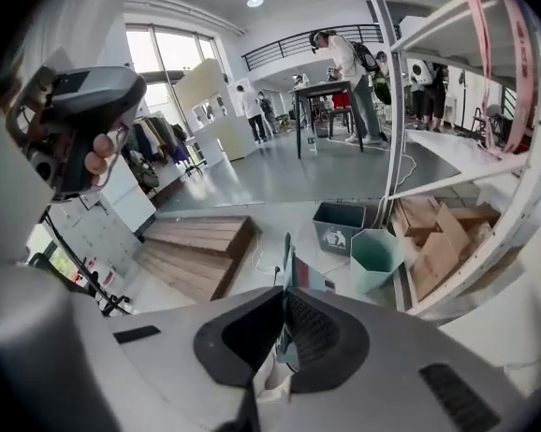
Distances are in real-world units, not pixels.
- distance between the spot at (182, 205) and the spot at (240, 166): 98 cm
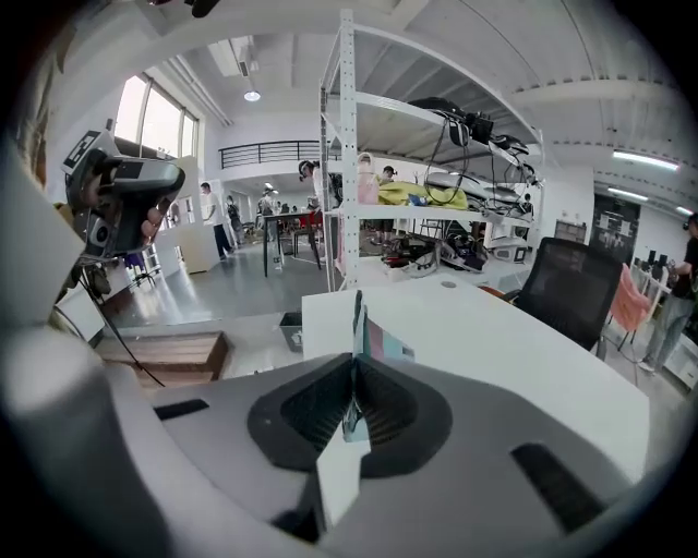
- distance between the spot at (251, 313) and the spot at (314, 292): 59 cm
